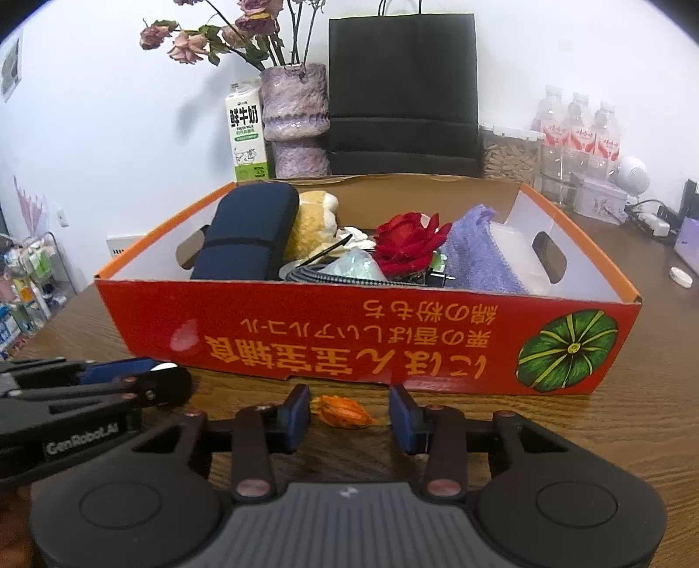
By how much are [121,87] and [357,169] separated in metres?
0.836

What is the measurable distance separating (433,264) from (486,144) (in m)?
0.396

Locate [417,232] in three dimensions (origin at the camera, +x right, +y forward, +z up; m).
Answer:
(0.042, 0.195, 0.052)

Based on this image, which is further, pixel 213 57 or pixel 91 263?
pixel 91 263

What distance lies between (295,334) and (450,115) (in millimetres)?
473

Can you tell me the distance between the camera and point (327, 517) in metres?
0.048

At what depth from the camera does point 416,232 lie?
0.195m

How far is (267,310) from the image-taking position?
0.498 feet

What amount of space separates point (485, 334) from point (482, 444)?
6.7 cm

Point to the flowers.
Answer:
(227, 34)

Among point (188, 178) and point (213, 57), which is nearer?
point (213, 57)

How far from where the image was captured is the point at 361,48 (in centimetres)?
40.7

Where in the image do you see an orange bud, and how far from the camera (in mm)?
(343,412), 158 mm

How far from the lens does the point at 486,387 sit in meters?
0.165

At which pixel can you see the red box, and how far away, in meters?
(349,344), 0.158 meters

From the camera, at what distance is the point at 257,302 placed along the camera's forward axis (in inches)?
5.89

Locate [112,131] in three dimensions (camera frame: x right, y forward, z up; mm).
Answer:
(-772, 709, 597)

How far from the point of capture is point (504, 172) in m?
0.471

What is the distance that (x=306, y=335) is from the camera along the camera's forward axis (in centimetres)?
15.8

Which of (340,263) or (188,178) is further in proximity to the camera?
(188,178)
